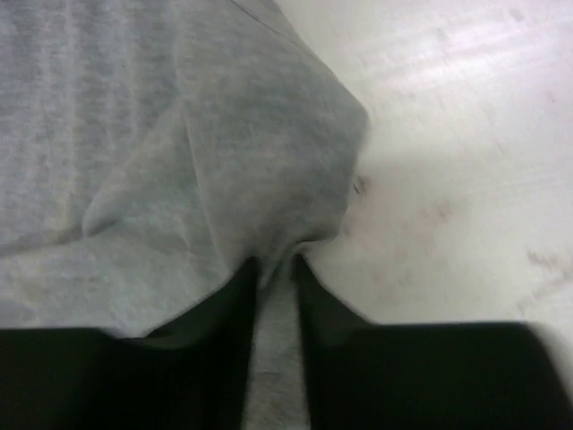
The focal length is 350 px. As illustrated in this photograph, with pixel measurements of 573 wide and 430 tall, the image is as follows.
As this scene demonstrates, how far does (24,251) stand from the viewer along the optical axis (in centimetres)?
20.1

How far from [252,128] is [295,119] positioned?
0.02m

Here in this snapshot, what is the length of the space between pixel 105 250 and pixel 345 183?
0.432ft

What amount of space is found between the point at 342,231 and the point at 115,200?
112 millimetres

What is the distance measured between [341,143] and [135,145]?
0.10 meters

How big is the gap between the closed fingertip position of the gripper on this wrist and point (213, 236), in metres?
0.03

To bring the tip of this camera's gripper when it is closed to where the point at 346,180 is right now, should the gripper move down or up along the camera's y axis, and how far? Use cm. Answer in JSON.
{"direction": "up", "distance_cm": 3.4}

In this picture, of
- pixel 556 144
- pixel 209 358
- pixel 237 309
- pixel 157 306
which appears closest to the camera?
pixel 209 358

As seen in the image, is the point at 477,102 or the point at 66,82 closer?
the point at 477,102

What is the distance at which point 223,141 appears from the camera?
0.15m

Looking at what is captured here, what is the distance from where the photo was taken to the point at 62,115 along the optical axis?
0.17 m

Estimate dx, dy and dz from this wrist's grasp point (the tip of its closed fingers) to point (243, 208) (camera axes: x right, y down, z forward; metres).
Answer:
(-0.014, -0.024, 0.004)

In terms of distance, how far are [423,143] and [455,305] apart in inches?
2.52

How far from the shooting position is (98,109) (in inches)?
6.64

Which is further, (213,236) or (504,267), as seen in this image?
(213,236)

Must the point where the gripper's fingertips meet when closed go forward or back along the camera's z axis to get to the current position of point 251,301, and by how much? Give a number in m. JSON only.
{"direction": "back", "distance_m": 0.040}

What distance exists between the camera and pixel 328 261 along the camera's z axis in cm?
14.9

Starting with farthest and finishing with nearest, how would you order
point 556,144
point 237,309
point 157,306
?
point 157,306 > point 556,144 > point 237,309

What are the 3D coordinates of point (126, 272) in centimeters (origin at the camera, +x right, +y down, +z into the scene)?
(-8.5, 2.9, 18.5)

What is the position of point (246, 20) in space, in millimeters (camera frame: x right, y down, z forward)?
(-16, -78, 138)

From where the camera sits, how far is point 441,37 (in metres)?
0.12

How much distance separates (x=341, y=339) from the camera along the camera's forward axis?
3.3 centimetres

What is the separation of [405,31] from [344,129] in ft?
0.13

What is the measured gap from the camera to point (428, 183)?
5.15 inches

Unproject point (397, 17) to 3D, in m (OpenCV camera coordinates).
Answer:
(0.038, -0.070, 0.122)

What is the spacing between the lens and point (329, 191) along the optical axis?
0.466 feet
